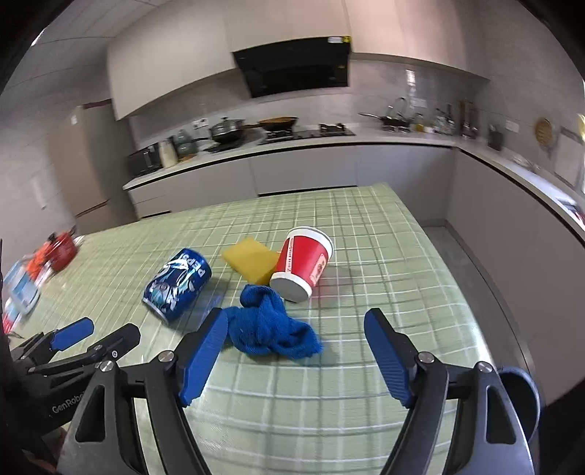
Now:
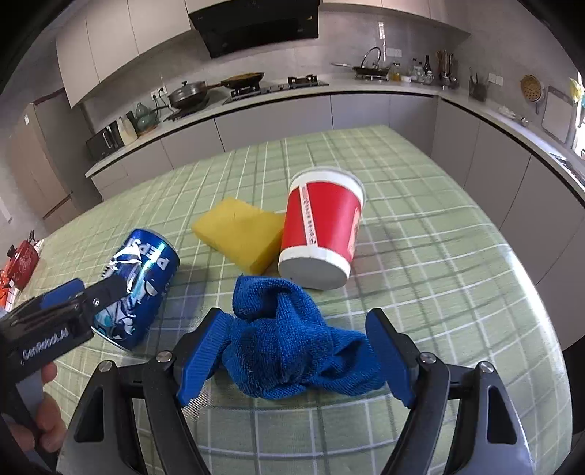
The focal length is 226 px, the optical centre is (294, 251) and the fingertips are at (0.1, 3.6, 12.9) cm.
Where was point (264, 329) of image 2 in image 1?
[252, 312]
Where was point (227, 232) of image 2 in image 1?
[244, 260]
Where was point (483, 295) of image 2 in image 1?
[412, 319]
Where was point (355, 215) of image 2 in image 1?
[319, 258]
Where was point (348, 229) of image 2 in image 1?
[313, 266]
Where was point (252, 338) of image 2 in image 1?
[245, 317]
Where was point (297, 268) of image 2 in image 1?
[279, 284]
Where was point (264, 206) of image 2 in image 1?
[273, 247]
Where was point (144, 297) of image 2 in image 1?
[186, 290]
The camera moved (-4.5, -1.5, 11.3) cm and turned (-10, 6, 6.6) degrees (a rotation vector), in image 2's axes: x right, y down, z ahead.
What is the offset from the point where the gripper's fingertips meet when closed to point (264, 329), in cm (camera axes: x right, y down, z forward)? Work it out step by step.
Same point in image 1: (252, 312)
Lens distortion: small
Corrected for the turn = (252, 312) rotated by (10, -6, -6.6) degrees = (234, 278)
Parallax in y = 278 - 329 = -51 px
Pixels from centre = 278 - 251 = 27 px
Depth = (focal length * move down - pixels from centre * move ahead) / parallax = (226 * (-1.5) - 27 * 11.3) / (-51) = (-339 - 305.1) / (-51) = -644.1 / (-51) = 12.6 cm
Right of the camera ≈ -1.7 cm
Down from the camera ≈ 4.6 cm
Offset = (right, down, depth) - fingertips = (-1.7, 4.6, 12.6) - (0.1, 3.6, 12.9) = (-1.8, 1.0, -0.3) cm
Is that point where the fingertips would close? yes
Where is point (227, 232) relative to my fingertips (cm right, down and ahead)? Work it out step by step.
Same point in image 1: (244, 260)
Lens distortion: too large to triangulate
Depth by eye ≈ 20.9 cm
Right of the camera ≈ -6.4 cm
Down from the camera ≈ -1.8 cm
Offset = (right, down, depth) - fingertips = (-6.4, -1.8, 20.9) - (0.1, 3.6, 12.9) = (-6.5, -5.4, 8.0) cm
Is that point where the fingertips would close? no
